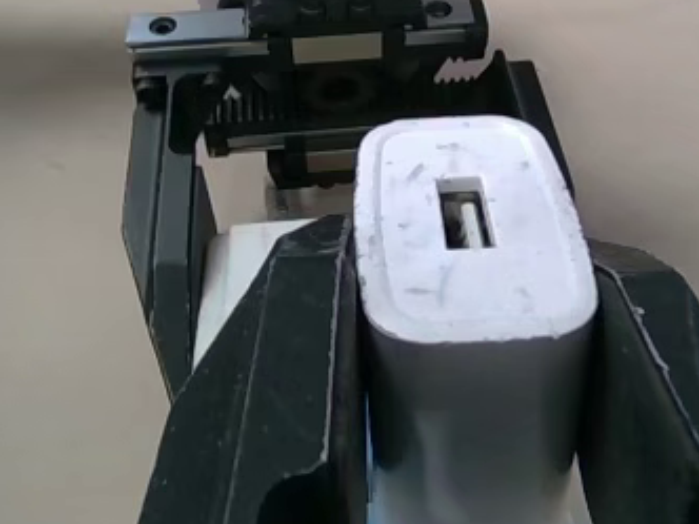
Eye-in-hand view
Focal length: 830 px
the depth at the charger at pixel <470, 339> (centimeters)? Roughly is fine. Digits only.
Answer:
7
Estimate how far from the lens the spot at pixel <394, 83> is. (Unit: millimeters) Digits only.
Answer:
177
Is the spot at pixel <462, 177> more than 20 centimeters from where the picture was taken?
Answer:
no
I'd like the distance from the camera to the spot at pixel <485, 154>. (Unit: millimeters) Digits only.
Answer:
91
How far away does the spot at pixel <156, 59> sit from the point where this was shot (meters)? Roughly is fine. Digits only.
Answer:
0.17
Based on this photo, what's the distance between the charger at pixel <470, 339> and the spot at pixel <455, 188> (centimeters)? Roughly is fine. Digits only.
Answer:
2
